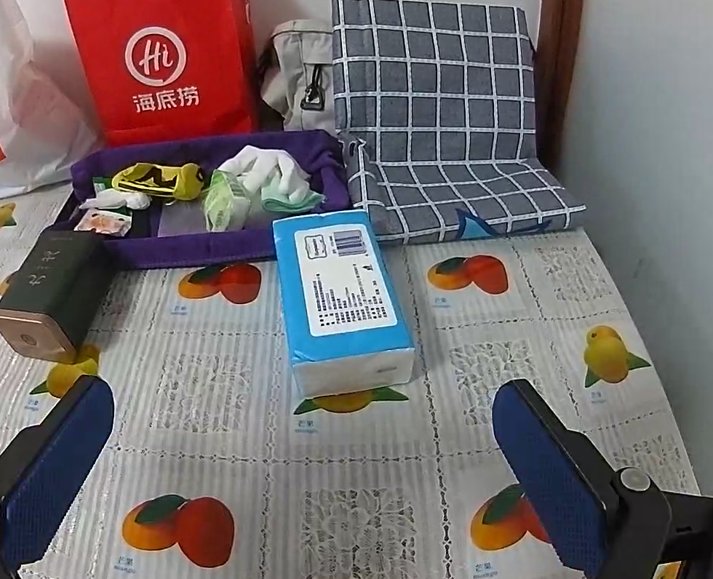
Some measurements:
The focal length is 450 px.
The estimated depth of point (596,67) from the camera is 21.9 in.
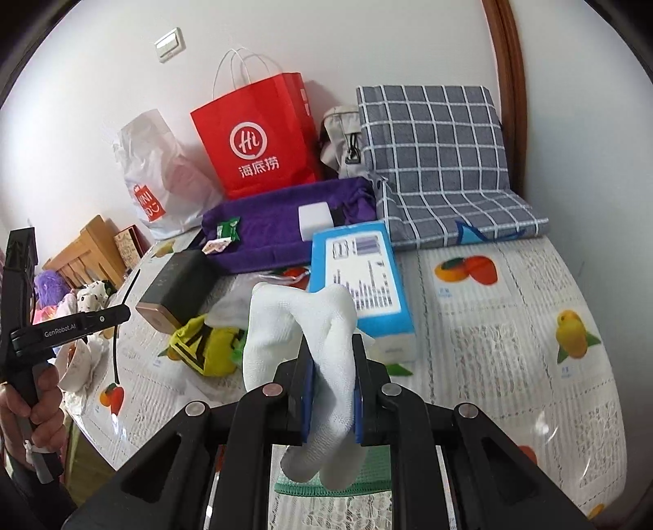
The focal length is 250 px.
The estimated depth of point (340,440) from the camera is 3.3 in.
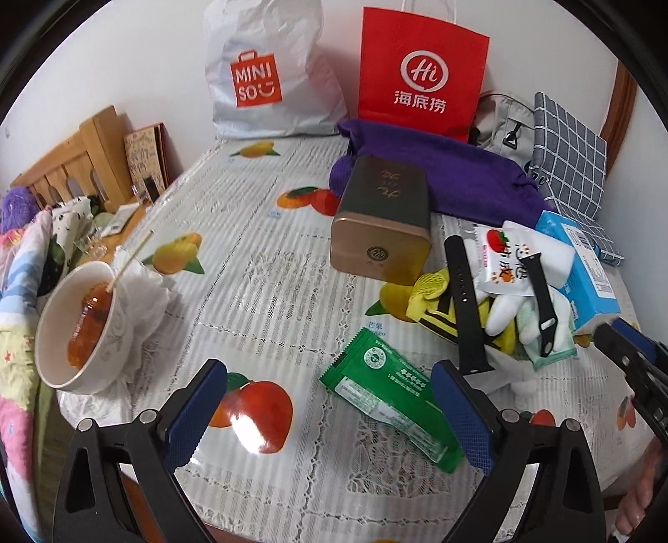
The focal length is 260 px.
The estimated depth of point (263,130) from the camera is 15.4 in.
